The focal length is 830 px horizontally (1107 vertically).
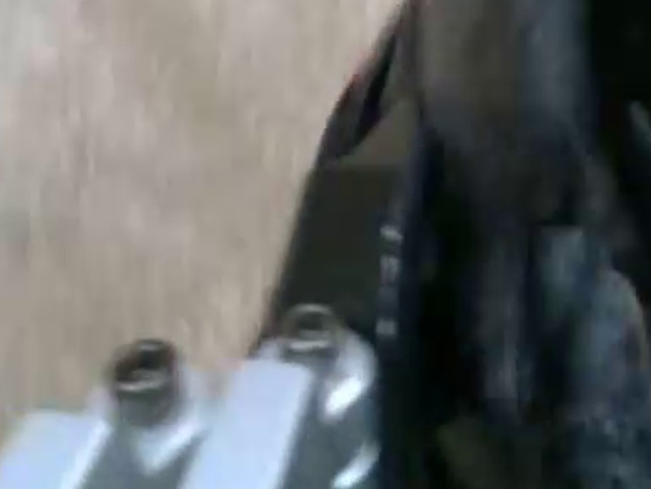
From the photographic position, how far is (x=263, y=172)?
42.3 centimetres

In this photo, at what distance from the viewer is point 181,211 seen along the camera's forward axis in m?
0.404

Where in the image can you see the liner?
(564, 306)

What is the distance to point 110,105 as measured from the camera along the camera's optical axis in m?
0.414

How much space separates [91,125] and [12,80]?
0.038 metres

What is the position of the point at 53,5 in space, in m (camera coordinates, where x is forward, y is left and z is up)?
(0.425, 0.131, 0.089)

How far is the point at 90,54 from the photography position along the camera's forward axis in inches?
16.58

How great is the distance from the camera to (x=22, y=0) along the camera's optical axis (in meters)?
0.422

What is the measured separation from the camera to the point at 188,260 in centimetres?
39.6

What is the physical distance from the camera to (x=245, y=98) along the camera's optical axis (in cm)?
43.6

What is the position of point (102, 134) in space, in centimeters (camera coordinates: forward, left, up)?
(40.7, 10.3, 4.0)

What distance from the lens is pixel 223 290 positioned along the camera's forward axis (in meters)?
0.394
